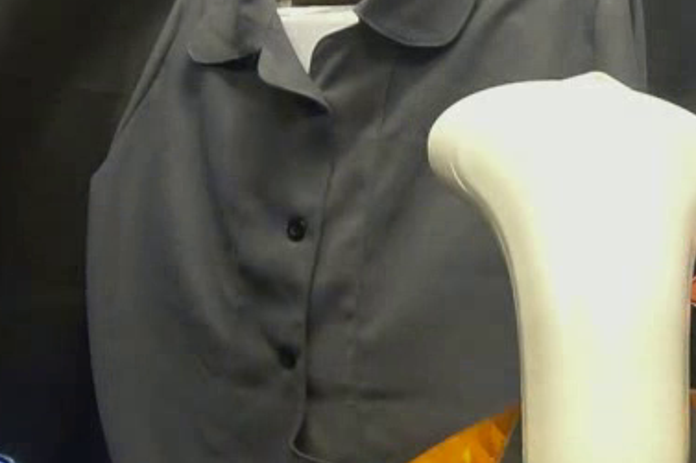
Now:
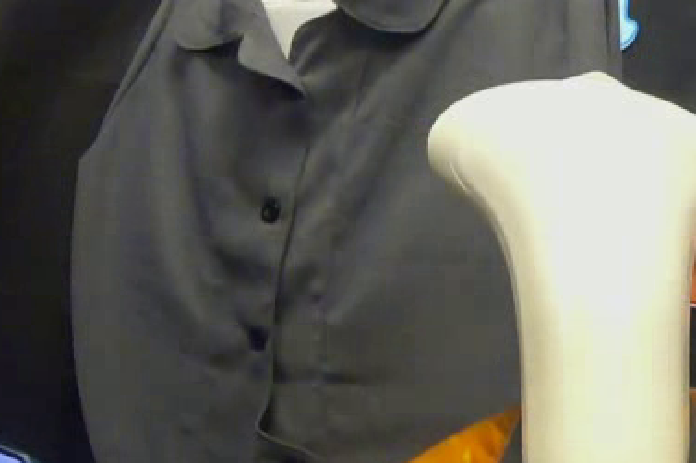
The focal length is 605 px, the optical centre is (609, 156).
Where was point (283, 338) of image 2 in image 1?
[315, 356]
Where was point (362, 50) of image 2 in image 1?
[386, 64]
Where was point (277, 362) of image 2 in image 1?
[310, 380]
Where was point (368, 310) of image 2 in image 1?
[403, 327]
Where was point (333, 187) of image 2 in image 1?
[361, 203]
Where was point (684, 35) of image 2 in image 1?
[687, 39]
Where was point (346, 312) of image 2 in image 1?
[380, 329]
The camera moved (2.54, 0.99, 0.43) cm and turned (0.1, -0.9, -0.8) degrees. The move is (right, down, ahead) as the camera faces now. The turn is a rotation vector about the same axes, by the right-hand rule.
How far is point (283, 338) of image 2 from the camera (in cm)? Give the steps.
Match in image 1: (315, 356)
Lens distortion: too large to triangulate
Depth ≈ 33.5 cm
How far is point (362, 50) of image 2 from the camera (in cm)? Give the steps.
Match in image 1: (386, 64)
Lens distortion: too large to triangulate
Depth ≈ 38.8 cm
